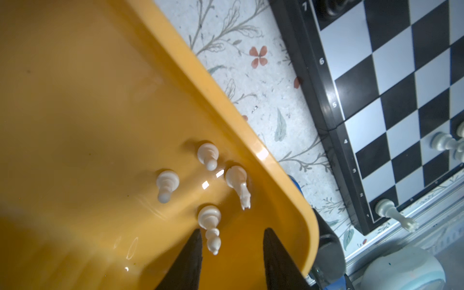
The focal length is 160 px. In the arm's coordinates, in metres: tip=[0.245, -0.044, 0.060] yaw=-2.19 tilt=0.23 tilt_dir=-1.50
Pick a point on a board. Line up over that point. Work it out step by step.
Board: at (377, 59)
Spot straight below the gripper: (220, 191)
Gap right in the image ≈ 0.113 m
Gap up in the image ≈ 0.096 m
Image right, in the arm's axes = (cos(yaw), sin(yaw)) = (cos(-2.19), sin(-2.19)) = (-0.580, -0.814)
Image up, in the arm's axes = (-sin(yaw), cos(yaw)) = (0.814, -0.580)
Move = gap right · image right + gap up · image up = 0.113 · (-0.580, -0.814) + 0.096 · (0.814, -0.580) = (0.013, -0.148) m
Goal = tip + move = (0.245, -0.044) + (0.013, -0.148) = (0.258, -0.192) m
Length of the move = √(0.013² + (-0.148)²) = 0.149 m
Lined up before the move (within 0.02 m)? 0.149 ≥ 0.02, so no
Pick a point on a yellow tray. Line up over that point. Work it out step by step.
Yellow tray: at (113, 103)
Spot straight below the gripper: (220, 191)
Gap right in the image ≈ -0.066 m
Gap up in the image ≈ 0.070 m
Image right, in the arm's axes = (cos(yaw), sin(yaw)) = (cos(-2.19), sin(-2.19)) = (-0.580, -0.814)
Image up, in the arm's axes = (-sin(yaw), cos(yaw)) = (0.814, -0.580)
Move = gap right · image right + gap up · image up = -0.066 · (-0.580, -0.814) + 0.070 · (0.814, -0.580) = (0.095, 0.013) m
Goal = tip + move = (0.245, -0.044) + (0.095, 0.013) = (0.340, -0.031) m
Length of the move = √(0.095² + 0.013²) = 0.096 m
Lined up before the move (within 0.02 m)? 0.096 ≥ 0.02, so no
